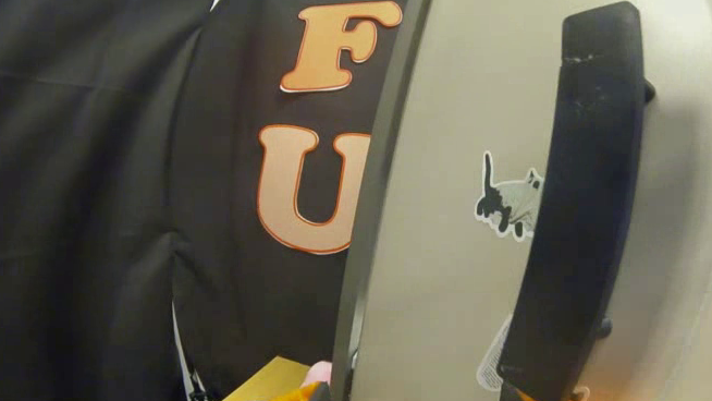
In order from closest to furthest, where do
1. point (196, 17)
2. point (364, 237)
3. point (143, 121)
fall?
point (364, 237) < point (143, 121) < point (196, 17)

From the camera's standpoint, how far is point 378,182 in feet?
0.999

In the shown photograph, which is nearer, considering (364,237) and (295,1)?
(364,237)

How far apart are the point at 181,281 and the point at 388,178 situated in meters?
0.770

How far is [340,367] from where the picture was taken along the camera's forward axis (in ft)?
1.044

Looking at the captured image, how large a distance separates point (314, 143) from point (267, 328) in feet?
1.773

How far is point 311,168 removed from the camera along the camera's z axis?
2.617ft

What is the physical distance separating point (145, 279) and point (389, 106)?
0.778 m

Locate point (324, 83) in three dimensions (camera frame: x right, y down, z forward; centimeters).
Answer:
(-8.3, -31.7, 79.3)

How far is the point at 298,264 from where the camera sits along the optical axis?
2.668 feet

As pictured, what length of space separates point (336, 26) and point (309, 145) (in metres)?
0.364

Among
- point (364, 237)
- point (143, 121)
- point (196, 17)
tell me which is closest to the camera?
point (364, 237)

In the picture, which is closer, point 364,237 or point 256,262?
point 364,237

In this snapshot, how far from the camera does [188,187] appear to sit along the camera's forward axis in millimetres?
827

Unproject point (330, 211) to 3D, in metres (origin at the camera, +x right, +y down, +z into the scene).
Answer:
(-0.059, 0.029, 0.791)

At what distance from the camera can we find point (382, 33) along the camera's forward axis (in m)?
0.774

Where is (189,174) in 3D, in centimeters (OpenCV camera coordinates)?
(-43.2, -7.8, 82.7)

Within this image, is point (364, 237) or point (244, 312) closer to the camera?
point (364, 237)

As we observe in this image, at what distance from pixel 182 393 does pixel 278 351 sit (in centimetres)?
40.0

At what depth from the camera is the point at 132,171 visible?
0.707 m

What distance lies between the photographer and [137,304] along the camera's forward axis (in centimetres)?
71.2

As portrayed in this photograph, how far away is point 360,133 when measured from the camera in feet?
2.538

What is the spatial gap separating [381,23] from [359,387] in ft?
2.831
